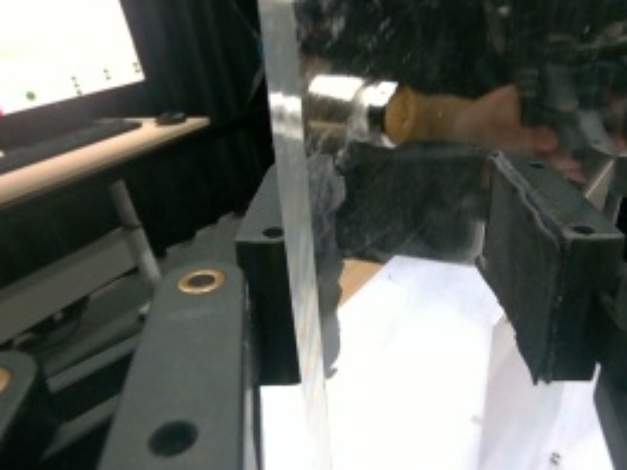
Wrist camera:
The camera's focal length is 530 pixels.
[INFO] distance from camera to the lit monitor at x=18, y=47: 155.2 cm.
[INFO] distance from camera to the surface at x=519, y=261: 9.5 cm.
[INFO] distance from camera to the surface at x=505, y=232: 10.4 cm.
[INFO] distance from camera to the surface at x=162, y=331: 7.0 cm.
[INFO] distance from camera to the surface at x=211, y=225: 278.2 cm.
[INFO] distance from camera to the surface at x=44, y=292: 171.6 cm.
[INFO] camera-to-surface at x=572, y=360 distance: 8.4 cm.
